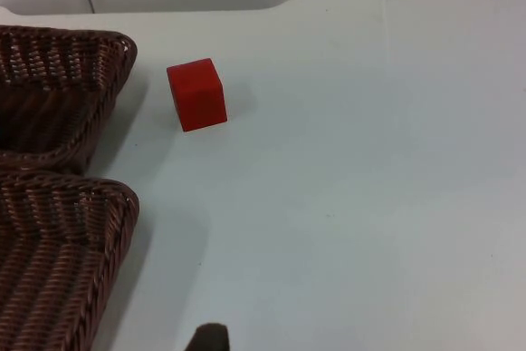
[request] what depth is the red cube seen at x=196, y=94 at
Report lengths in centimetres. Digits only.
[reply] 55.2
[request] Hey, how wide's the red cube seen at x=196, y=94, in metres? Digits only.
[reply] 0.051
